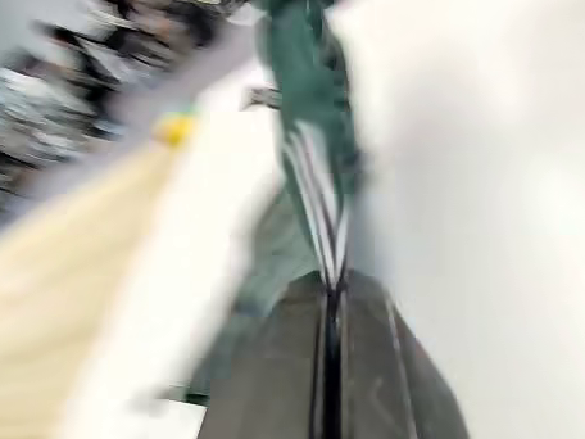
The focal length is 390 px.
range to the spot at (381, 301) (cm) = 7
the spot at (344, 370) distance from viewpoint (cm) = 6
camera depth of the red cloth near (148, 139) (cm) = No red cloth in this image.
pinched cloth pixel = (320, 216)
